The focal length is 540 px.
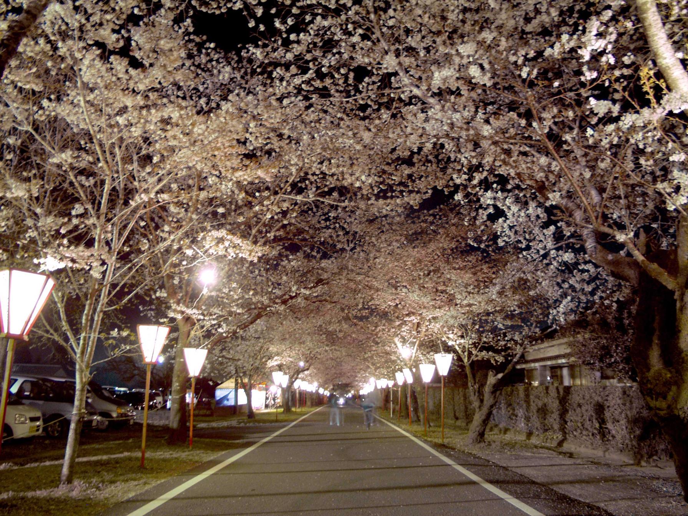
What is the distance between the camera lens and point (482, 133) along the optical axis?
8.88m

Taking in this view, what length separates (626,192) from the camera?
9.57 meters

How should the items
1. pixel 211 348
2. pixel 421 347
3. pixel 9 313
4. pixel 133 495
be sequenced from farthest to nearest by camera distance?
1. pixel 421 347
2. pixel 211 348
3. pixel 133 495
4. pixel 9 313

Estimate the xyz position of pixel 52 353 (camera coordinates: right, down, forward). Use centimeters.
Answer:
(-1354, 444, 2495)

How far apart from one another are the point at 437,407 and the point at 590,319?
23098 mm

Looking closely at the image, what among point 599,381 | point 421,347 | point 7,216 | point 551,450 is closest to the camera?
point 7,216

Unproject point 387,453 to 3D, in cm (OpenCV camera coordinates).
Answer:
(108, 487, 1337)

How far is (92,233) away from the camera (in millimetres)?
11141

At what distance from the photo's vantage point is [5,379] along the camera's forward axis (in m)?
5.42

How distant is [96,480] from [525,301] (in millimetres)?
14513

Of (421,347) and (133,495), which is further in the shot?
(421,347)

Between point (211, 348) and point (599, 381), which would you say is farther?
point (599, 381)

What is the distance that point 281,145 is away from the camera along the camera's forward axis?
42.3ft

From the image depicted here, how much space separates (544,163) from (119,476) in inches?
357

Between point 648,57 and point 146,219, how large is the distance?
36.0 ft

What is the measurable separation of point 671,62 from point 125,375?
5412cm

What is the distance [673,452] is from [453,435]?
15.8 meters

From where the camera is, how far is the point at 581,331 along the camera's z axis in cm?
1777

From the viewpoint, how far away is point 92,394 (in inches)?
860

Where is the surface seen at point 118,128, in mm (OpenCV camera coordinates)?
(-4270, -2459, 10188)

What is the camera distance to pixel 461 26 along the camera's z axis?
8.90 m

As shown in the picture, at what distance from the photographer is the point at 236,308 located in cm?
2027

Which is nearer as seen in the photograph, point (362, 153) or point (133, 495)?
point (133, 495)
